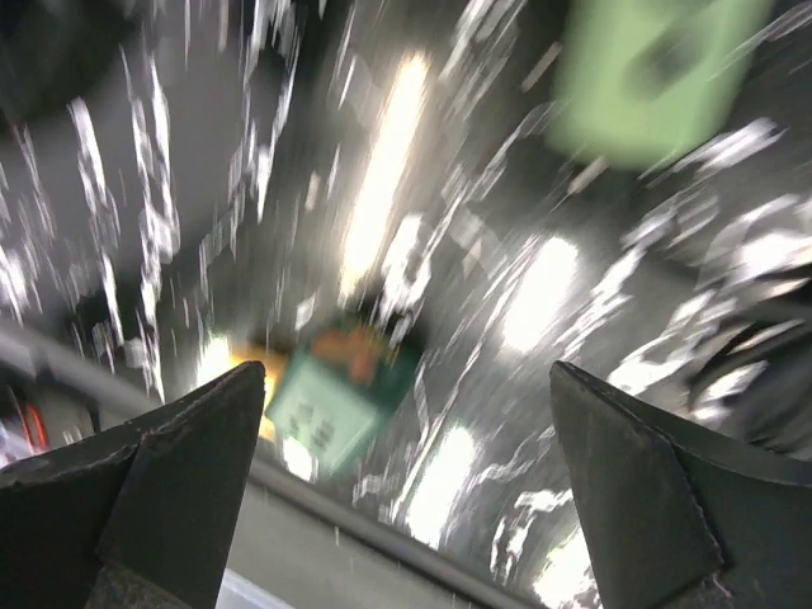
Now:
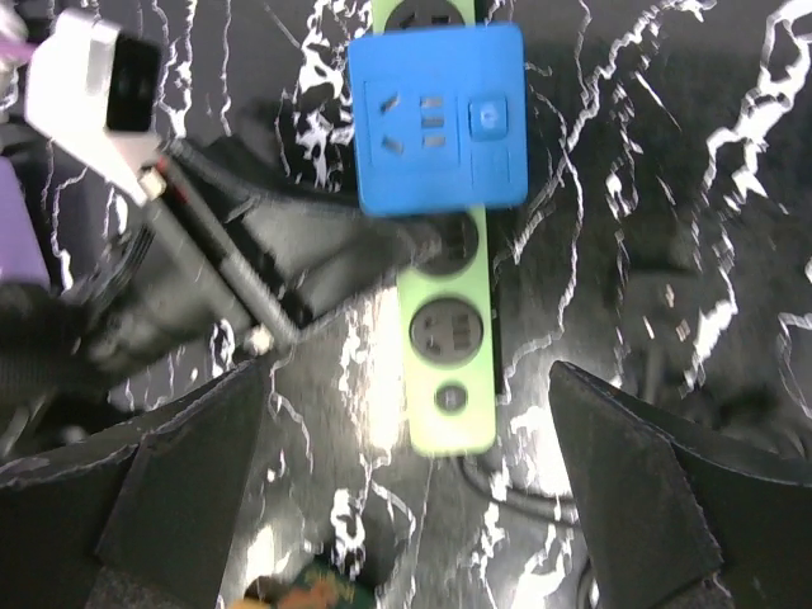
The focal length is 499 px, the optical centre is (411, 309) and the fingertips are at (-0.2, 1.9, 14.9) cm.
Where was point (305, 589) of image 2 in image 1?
[340, 337]
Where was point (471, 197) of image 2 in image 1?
out of view
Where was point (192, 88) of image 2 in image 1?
out of view
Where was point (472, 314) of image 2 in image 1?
out of view
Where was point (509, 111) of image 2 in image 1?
out of view
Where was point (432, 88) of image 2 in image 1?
out of view
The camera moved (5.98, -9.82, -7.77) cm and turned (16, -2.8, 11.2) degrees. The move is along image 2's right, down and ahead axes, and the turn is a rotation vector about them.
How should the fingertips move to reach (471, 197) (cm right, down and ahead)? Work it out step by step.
Match in image 1: out of view, so can't triangulate
Estimated depth ≈ 17.9 cm
Right of the camera = (x − centre x) × depth / focal length = (471 − 411) × 17.9 / 499 = 2.2 cm
Down from the camera = (y − centre y) × depth / focal length = (197 − 309) × 17.9 / 499 = -4.0 cm
From the fingertips = (right, down, depth) − fingertips = (2.2, -4.0, 17.9) − (-0.2, 1.9, 14.9) = (2.4, -5.9, 3.0) cm
If I closed now, would that point be between the fingertips? no
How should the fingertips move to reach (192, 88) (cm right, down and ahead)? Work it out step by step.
Match in image 1: out of view, so can't triangulate
Estimated depth ≈ 30.4 cm
Right of the camera ≈ -13.5 cm
Down from the camera ≈ -13.7 cm
From the fingertips = (right, down, depth) − fingertips = (-13.5, -13.7, 30.4) − (-0.2, 1.9, 14.9) = (-13.3, -15.6, 15.5) cm
If I closed now, would that point be between the fingertips? no
